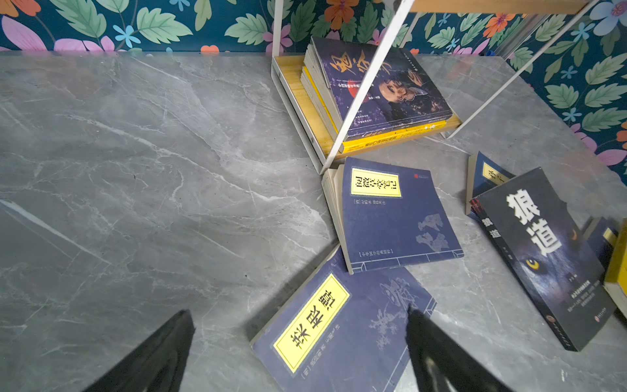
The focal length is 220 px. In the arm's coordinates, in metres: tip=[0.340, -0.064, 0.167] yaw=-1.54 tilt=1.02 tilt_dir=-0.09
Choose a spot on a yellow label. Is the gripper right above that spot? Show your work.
Yellow label: at (297, 340)
Where the gripper would land: (272, 334)
Error right in the image ≈ 0.024 m
Error up in the image ≈ -0.005 m
Image right, in the arm's axes = (cos(yaw), sin(yaw)) = (cos(-1.54), sin(-1.54)) = (0.031, -1.000)
Image up, in the arm's axes = (-sin(yaw), cos(yaw)) = (1.000, 0.031)
Move = error right · image right + error up · image up = 0.024 · (0.031, -1.000) + (-0.005) · (1.000, 0.031) = (-0.004, -0.024) m
Target = tip + move = (0.340, -0.064) + (-0.004, -0.024) = (0.336, -0.088) m
Length of the move = √((-0.004)² + (-0.024)²) = 0.024 m
Lined up (within 0.02 m)? 0.024 ≥ 0.02, so no
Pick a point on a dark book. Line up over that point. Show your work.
Dark book: at (530, 226)
Where the gripper would land: (272, 334)
Error right in the image ≈ 0.381 m
Error up in the image ≈ 0.129 m
Image right, in the arm's axes = (cos(yaw), sin(yaw)) = (cos(-1.54), sin(-1.54)) = (0.031, -1.000)
Image up, in the arm's axes = (-sin(yaw), cos(yaw)) = (1.000, 0.031)
Move = error right · image right + error up · image up = 0.381 · (0.031, -1.000) + 0.129 · (1.000, 0.031) = (0.141, -0.377) m
Target = tip + move = (0.340, -0.064) + (0.141, -0.377) = (0.481, -0.441) m
Length of the move = √(0.141² + (-0.377)²) = 0.403 m
Lined up before the move (within 0.02 m)? 0.403 ≥ 0.02, so no
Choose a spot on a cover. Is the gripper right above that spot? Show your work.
Cover: at (397, 226)
Where the gripper would land: (272, 334)
Error right in the image ≈ 0.158 m
Error up in the image ≈ 0.113 m
Image right, in the arm's axes = (cos(yaw), sin(yaw)) = (cos(-1.54), sin(-1.54)) = (0.031, -1.000)
Image up, in the arm's axes = (-sin(yaw), cos(yaw)) = (1.000, 0.031)
Move = error right · image right + error up · image up = 0.158 · (0.031, -1.000) + 0.113 · (1.000, 0.031) = (0.118, -0.154) m
Target = tip + move = (0.340, -0.064) + (0.118, -0.154) = (0.458, -0.218) m
Length of the move = √(0.118² + (-0.154)²) = 0.194 m
Lined up (within 0.02 m)? 0.194 ≥ 0.02, so no
